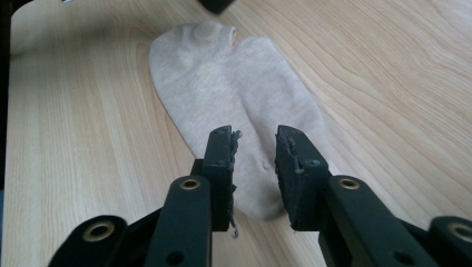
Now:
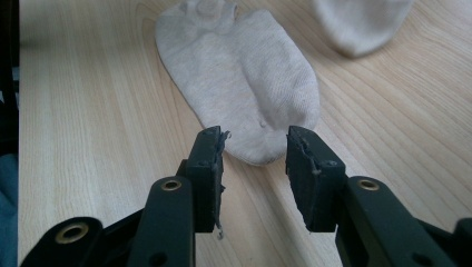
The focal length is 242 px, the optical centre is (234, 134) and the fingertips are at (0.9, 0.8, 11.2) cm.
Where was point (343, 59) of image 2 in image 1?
[350, 88]
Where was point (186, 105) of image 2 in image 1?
[183, 142]
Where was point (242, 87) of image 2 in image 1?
[242, 122]
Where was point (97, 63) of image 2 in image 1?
[89, 94]
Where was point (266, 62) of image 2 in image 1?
[268, 98]
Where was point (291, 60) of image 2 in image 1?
[295, 98]
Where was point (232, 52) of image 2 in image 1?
[230, 84]
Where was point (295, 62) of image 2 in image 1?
[300, 100]
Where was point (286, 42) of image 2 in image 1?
[289, 77]
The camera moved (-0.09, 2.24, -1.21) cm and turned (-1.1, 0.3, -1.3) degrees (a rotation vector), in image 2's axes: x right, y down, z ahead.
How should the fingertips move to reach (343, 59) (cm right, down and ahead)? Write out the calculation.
Same point in image 1: (350, 88)
Lens distortion: small
With the camera's turn undone = (350, 88) rotated by (1.1, -0.3, 1.3) degrees = (350, 86)
Disparity in y = 86 - 59 = 27 px
Pixels from centre = 86 - 134 = -48 px
Depth = (focal length * move down - pixels from centre * move ahead) / disparity = (242 * 2.24 - (-48) * (-1.21)) / 27 = (542.08 - 58.08) / 27 = 484 / 27 = 17.9 cm
Right of the camera = (x - centre x) * depth / focal length = (343 - 234) * 17.9 / 242 = 8.1 cm
Down from the camera = (y - centre y) * depth / focal length = (59 - 134) * 17.9 / 242 = -5.5 cm
Offset = (right, down, depth) - fingertips = (8.1, -5.5, 17.9) - (0.9, 0.8, 11.2) = (7.2, -6.3, 6.7) cm
Between the fingers? no
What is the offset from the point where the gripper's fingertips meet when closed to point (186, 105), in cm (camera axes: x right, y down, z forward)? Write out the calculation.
Same point in image 1: (183, 142)
Lens distortion: small
With the camera's turn undone = (183, 142) rotated by (1.1, -0.3, 1.3) degrees = (182, 136)
Disparity in y = 136 - 105 = 31 px
Pixels from centre = 136 - 134 = 2 px
Depth = (focal length * move down - pixels from centre * move ahead) / disparity = (242 * 2.24 - 2 * (-1.21)) / 31 = (542.08 - (-2.42)) / 31 = 544.5 / 31 = 17.6 cm
Right of the camera = (x - centre x) * depth / focal length = (186 - 234) * 17.6 / 242 = -3.5 cm
Down from the camera = (y - centre y) * depth / focal length = (105 - 134) * 17.6 / 242 = -2.1 cm
Offset = (right, down, depth) - fingertips = (-3.5, -2.1, 17.6) - (0.9, 0.8, 11.2) = (-4.4, -2.9, 6.4) cm
Between the fingers? no
